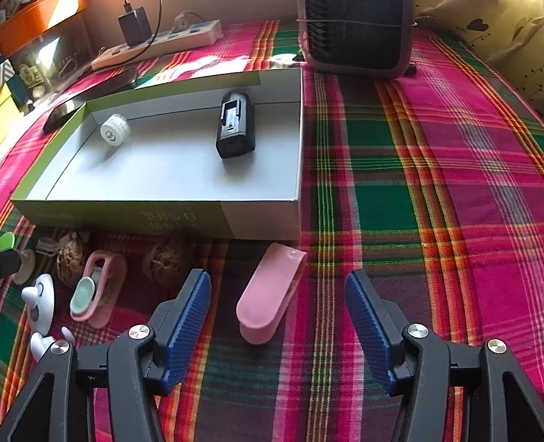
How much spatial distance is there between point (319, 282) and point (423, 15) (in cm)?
50.7

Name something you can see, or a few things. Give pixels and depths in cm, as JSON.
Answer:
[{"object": "white cap", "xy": [114, 130], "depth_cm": 22.5}, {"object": "shallow grey box", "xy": [258, 221], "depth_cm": 14.7}, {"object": "black block", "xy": [235, 125], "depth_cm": 19.9}, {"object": "pink clip", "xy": [270, 291], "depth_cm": 12.3}]

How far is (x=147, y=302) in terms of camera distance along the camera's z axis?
150mm

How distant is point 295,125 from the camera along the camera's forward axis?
0.221m

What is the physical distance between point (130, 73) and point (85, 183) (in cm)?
22.4

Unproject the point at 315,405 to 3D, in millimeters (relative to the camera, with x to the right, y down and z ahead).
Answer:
(19, 85, 110)

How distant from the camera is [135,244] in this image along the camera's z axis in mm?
175

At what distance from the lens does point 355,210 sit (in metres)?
0.170

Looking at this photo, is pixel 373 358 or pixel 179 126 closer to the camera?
pixel 373 358

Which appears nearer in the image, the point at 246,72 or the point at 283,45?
the point at 246,72

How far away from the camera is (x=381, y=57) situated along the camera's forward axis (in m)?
0.231

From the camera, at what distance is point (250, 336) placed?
0.120 metres

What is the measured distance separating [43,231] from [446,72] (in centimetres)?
46.8

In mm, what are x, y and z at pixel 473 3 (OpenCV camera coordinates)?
(335, -353, 278)

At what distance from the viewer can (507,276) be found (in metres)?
0.127

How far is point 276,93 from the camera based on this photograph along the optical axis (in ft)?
0.772

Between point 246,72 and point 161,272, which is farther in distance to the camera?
point 246,72

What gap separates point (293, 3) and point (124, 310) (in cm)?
56.7
